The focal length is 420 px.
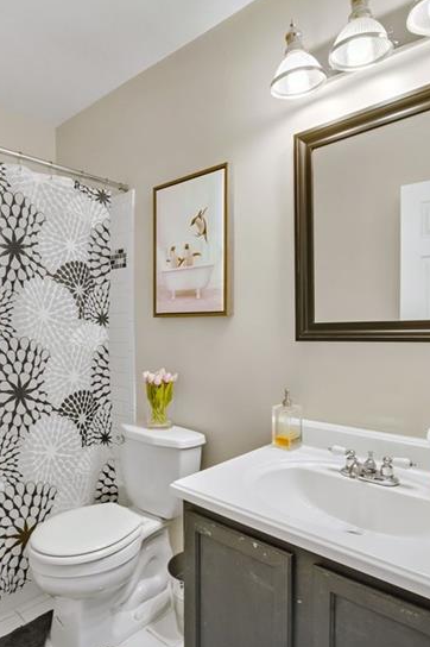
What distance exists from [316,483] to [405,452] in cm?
27

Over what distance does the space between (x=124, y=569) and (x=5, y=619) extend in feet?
2.26

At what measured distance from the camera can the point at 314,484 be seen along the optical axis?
1.25 meters

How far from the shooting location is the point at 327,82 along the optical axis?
56.4 inches

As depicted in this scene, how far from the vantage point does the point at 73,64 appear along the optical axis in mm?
2016

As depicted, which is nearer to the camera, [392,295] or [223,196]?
[392,295]

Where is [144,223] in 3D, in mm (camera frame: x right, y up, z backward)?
(-348, 488, -2078)

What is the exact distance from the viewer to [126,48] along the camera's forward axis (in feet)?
6.25

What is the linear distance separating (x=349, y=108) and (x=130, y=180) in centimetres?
115

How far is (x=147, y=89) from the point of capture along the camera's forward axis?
2050 mm

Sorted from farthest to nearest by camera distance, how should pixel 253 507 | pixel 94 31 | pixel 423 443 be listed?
pixel 94 31 → pixel 423 443 → pixel 253 507

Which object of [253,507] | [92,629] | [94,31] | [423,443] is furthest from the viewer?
[94,31]

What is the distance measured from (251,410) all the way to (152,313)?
711 millimetres

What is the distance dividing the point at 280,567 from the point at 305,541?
116mm

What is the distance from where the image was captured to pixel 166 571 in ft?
5.96

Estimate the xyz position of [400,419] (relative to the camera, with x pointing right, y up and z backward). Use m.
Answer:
(0.56, -0.29, -1.27)

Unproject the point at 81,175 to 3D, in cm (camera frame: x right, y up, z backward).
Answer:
(-65, 71, -205)

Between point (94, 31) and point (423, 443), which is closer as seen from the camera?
point (423, 443)

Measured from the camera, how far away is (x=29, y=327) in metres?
1.80

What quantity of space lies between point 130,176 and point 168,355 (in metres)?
0.93

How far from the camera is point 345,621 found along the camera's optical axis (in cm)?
84

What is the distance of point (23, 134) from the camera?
2.49 meters

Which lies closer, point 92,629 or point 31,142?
point 92,629
